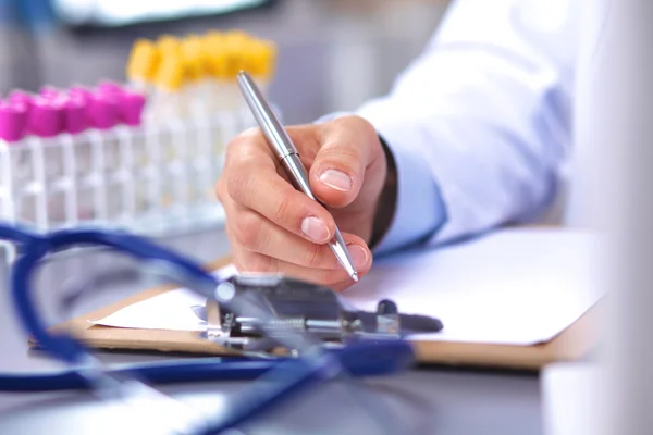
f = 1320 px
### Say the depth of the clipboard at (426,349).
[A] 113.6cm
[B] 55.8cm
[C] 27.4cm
B

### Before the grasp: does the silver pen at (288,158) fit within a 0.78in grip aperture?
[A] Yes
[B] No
A

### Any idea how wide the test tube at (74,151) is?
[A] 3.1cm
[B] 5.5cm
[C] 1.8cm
C

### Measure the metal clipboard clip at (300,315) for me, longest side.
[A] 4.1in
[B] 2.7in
A

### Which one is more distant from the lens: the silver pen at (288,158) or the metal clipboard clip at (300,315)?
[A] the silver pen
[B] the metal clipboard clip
A

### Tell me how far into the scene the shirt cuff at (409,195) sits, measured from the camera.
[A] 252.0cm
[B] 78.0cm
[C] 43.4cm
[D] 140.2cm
B

